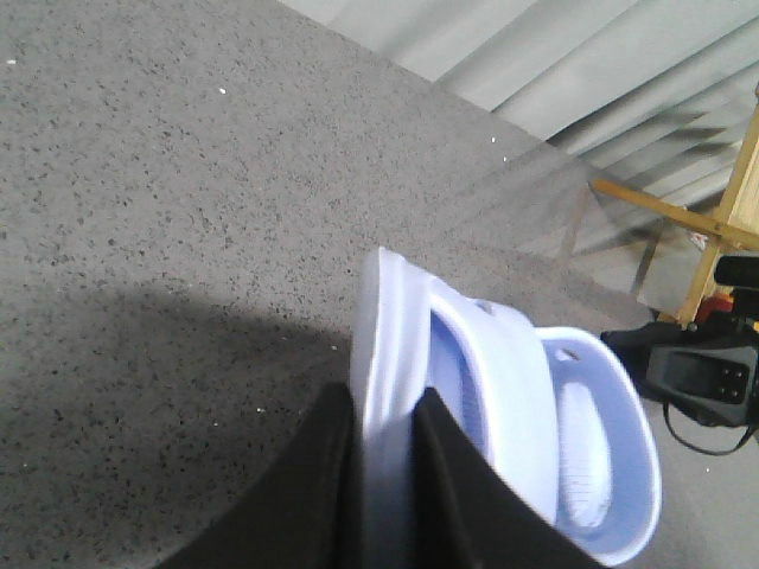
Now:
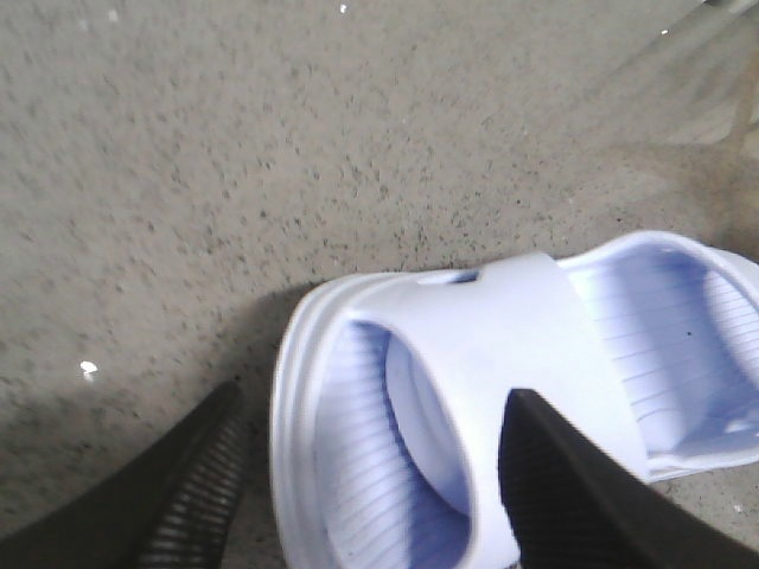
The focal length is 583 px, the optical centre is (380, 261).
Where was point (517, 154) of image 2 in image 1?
[356, 232]
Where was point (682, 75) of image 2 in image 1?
[515, 194]
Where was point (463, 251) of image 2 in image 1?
[290, 302]
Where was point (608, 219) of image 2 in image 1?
hidden
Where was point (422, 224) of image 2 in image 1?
[258, 274]
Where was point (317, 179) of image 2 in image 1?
[169, 221]
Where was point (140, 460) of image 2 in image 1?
on the gripper
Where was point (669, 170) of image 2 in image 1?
[487, 267]
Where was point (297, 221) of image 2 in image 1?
[142, 252]
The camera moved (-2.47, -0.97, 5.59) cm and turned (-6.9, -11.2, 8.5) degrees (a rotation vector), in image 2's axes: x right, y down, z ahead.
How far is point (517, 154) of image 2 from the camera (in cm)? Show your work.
In image 1: (356, 232)
Lens distortion: small
With the camera's turn undone = (356, 232) rotated by (6.9, 11.2, -8.5) degrees = (461, 156)
Disparity in x = 461 - 517 = -56 px
Pixels from centre = 461 - 380 = 81 px
Depth = (focal length × move right - pixels from centre × move ahead) / disparity = (583 × (-2.47) - 81 × 5.59) / (-56) = (-1440.01 - 452.79) / (-56) = -1892.8 / (-56) = 33.8 cm
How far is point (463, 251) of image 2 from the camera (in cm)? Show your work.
In image 1: (290, 302)
Lens distortion: small
With the camera's turn undone = (290, 302) rotated by (6.9, 11.2, -8.5) degrees = (406, 236)
Disparity in x = 406 - 463 = -57 px
Pixels from centre = 406 - 380 = 26 px
Depth = (focal length × move right - pixels from centre × move ahead) / disparity = (583 × (-2.47) - 26 × 5.59) / (-57) = (-1440.01 - 145.34) / (-57) = -1585.35 / (-57) = 27.8 cm
